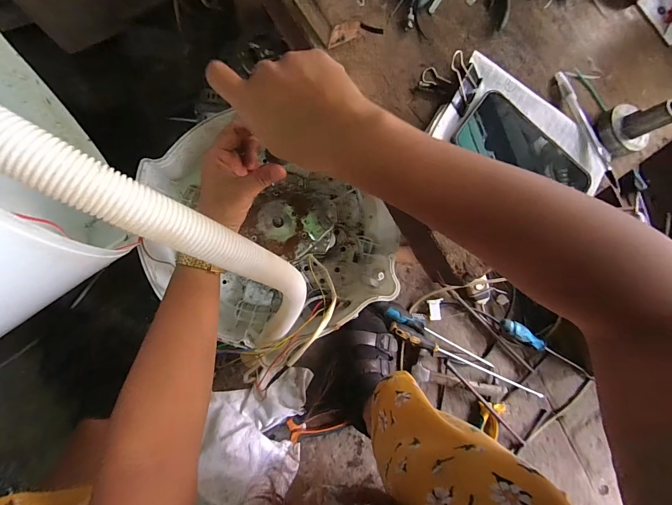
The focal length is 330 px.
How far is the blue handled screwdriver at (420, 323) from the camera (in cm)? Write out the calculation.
Edges: (389, 308), (492, 370)
Actual size across the line of sight: about 25.3 cm
Size in pixels = sqrt((492 - 389)^2 + (370 - 308)^2) = 120 px
Depth = focal length * actual size / size in pixels = 330 * 25.3 / 120 = 69.6 cm
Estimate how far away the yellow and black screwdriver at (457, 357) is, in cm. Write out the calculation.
Edges: (391, 326), (544, 395)
Actual size across the line of sight: about 35.3 cm
Size in pixels = sqrt((544 - 391)^2 + (395 - 326)^2) = 168 px
Depth = focal length * actual size / size in pixels = 330 * 35.3 / 168 = 69.3 cm
